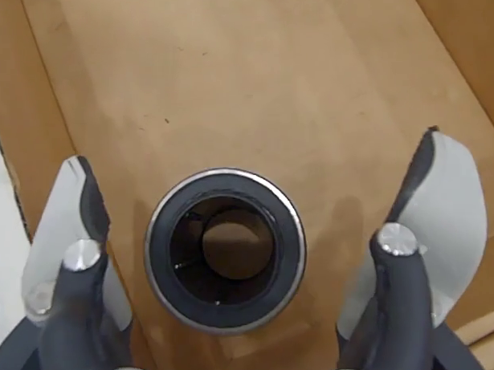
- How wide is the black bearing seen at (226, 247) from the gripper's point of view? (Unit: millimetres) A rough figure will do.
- 50 millimeters.
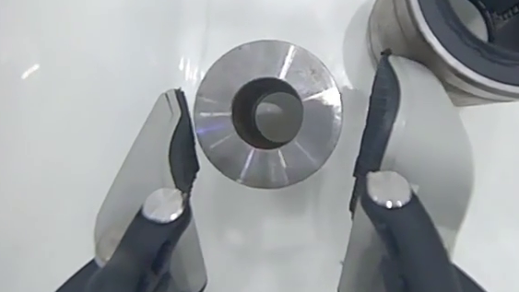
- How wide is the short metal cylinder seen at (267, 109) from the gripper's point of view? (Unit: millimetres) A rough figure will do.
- 37 millimeters.
